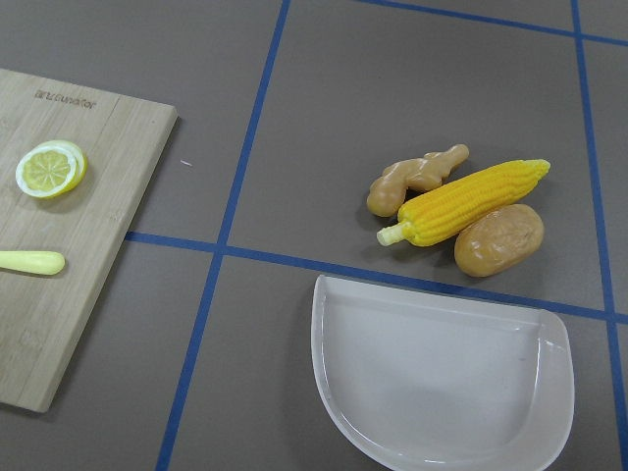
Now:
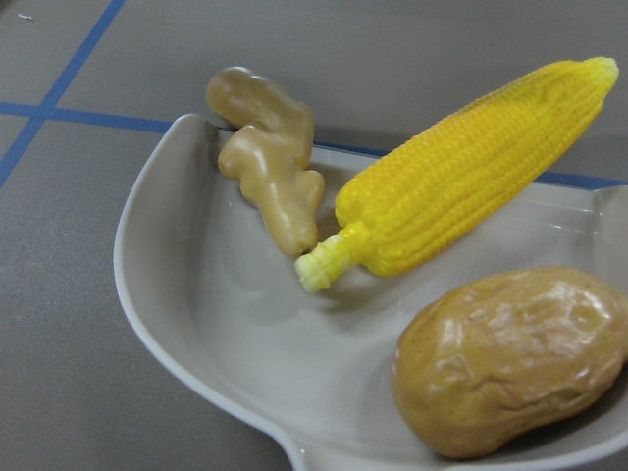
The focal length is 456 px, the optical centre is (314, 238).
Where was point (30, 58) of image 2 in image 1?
[199, 202]
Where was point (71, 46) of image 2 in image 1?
[223, 192]
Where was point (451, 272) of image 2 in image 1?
[467, 363]
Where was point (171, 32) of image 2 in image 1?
[287, 181]
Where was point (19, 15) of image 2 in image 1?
[181, 161]
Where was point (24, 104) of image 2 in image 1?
[205, 242]
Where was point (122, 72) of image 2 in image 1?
[262, 216]
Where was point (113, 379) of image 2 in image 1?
[299, 424]
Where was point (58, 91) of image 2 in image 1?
[225, 231]
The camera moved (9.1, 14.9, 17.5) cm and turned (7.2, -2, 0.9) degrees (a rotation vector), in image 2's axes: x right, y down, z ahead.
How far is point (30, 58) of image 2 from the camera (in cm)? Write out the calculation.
In image 1: (199, 202)
Lens distortion: small
Without the rotation = (199, 202) rotated by (-7.2, 2, -0.9) degrees = (216, 261)
Shift in y = 261 - 58 = 203 px
Pixels from centre = 261 - 238 = 23 px
Depth = (focal length * move down - pixels from centre * move ahead) / shift = (456 * 14.9 - 23 * 17.5) / 203 = (6794.4 - 402.5) / 203 = 6391.9 / 203 = 31.5 cm
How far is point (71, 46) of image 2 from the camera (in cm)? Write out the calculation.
In image 1: (223, 192)
Lens distortion: small
Without the rotation = (223, 192) rotated by (-7.2, 2, -0.9) degrees = (240, 251)
Shift in y = 251 - 46 = 205 px
Pixels from centre = 251 - 238 = 13 px
Depth = (focal length * move down - pixels from centre * move ahead) / shift = (456 * 14.9 - 13 * 17.5) / 205 = (6794.4 - 227.5) / 205 = 6566.9 / 205 = 32.0 cm
